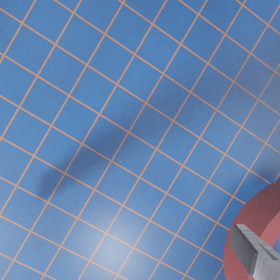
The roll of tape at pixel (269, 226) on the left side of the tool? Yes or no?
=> no
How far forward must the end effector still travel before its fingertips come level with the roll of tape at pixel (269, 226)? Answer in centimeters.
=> approx. 1.2 cm
